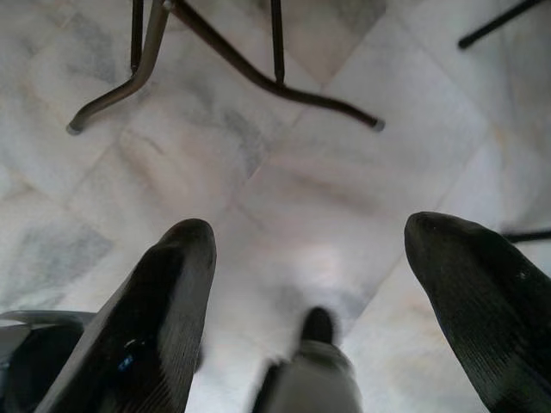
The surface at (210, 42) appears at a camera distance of 44 cm.
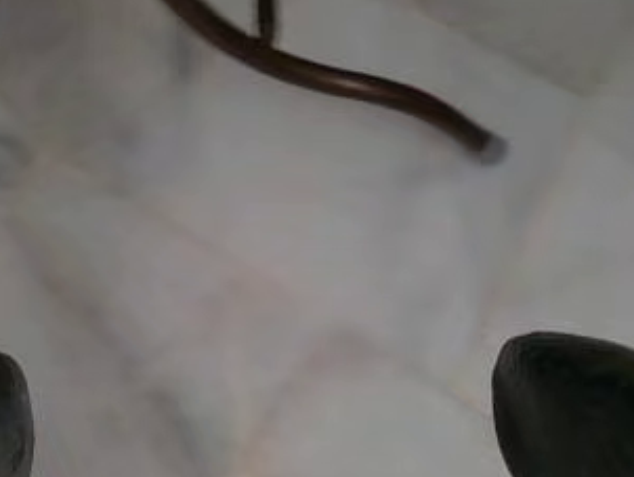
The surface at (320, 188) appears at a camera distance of 78 cm.
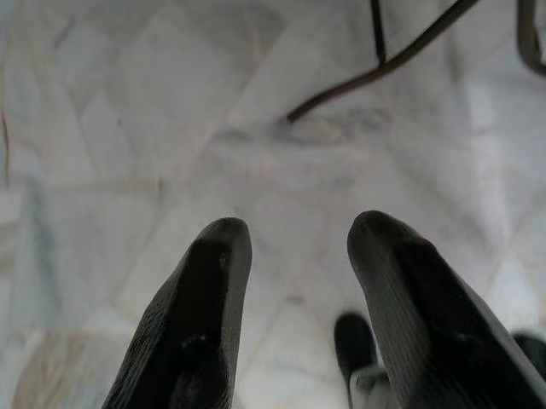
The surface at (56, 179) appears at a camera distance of 83 cm.
